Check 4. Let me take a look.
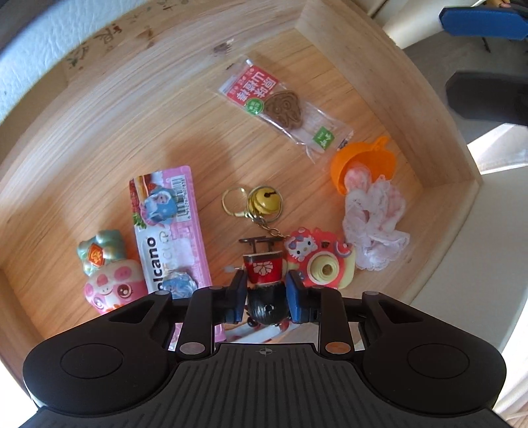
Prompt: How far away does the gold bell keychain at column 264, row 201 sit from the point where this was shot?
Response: From the look of it, the gold bell keychain at column 264, row 201 is 6.6 inches from the camera.

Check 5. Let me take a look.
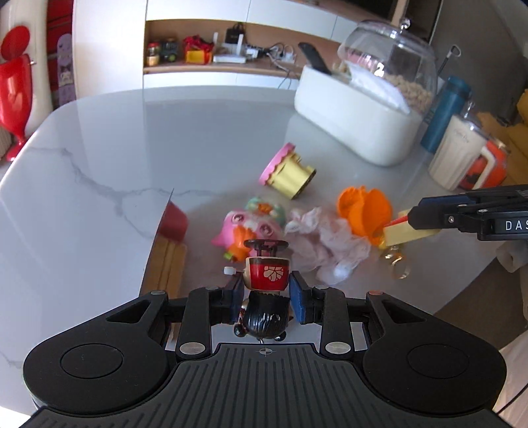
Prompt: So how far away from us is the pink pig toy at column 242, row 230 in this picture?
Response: The range from the camera to the pink pig toy at column 242, row 230 is 7.2 inches.

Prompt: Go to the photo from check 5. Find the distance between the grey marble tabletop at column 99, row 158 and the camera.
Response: Looking through the camera, the grey marble tabletop at column 99, row 158 is about 10.9 inches away.

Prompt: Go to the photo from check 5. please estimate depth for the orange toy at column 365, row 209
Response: In camera coordinates, the orange toy at column 365, row 209 has a depth of 8.9 inches.

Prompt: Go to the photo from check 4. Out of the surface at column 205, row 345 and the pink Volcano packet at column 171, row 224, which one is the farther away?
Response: Measured from the camera, the farther of the surface at column 205, row 345 and the pink Volcano packet at column 171, row 224 is the pink Volcano packet at column 171, row 224.

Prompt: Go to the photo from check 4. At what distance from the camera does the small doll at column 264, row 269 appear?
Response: The image puts the small doll at column 264, row 269 at a depth of 5.6 inches.

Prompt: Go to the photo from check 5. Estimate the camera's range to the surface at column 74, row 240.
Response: The distance between the camera and the surface at column 74, row 240 comes out to 7.5 inches.

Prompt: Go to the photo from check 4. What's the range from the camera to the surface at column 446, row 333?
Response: The depth at the surface at column 446, row 333 is 2.2 inches.

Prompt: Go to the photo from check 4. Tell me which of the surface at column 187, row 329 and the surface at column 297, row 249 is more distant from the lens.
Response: Of the pair the surface at column 187, row 329 and the surface at column 297, row 249, the one farther out is the surface at column 297, row 249.

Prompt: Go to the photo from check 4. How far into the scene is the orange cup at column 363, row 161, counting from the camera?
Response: The distance from the camera to the orange cup at column 363, row 161 is 6.6 inches.

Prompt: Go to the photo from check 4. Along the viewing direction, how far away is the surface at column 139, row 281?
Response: The distance from the camera to the surface at column 139, row 281 is 5.5 inches.

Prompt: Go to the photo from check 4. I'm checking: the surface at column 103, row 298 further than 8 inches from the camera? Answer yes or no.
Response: No.

